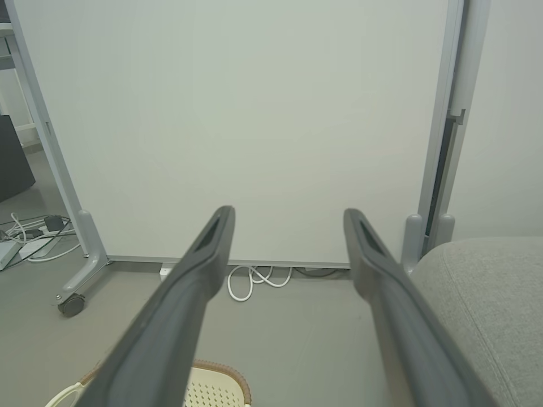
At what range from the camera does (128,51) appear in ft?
2.11

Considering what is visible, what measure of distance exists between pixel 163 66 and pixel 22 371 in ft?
2.60

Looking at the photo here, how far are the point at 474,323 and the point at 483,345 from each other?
0.03 meters

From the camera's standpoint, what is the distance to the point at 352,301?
0.76m

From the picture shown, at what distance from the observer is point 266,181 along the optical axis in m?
0.72

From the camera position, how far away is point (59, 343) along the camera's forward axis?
729 millimetres

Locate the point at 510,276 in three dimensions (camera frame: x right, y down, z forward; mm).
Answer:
(292, 90, 311)

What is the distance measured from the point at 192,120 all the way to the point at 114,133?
0.728ft

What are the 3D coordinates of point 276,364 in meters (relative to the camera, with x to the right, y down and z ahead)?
(0.011, 0.363, 0.622)

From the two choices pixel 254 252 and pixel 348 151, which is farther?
pixel 254 252

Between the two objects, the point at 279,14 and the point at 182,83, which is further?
the point at 182,83

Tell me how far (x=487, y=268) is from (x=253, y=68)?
0.57 meters

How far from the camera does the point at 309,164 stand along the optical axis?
68.4cm

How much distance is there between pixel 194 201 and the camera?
789mm

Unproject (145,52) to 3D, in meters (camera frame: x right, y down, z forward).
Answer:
(-0.287, -0.343, 0.638)

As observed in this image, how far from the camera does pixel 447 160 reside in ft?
2.04

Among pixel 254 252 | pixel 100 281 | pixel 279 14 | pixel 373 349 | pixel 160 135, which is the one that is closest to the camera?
pixel 279 14

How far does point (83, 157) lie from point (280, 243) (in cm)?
59.9

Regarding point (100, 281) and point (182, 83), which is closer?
point (182, 83)

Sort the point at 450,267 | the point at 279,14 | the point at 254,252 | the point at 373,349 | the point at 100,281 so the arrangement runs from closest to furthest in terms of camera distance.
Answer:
the point at 450,267 < the point at 279,14 < the point at 373,349 < the point at 254,252 < the point at 100,281

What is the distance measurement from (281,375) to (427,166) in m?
0.58

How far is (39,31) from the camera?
65.9cm

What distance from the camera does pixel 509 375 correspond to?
22.4 centimetres
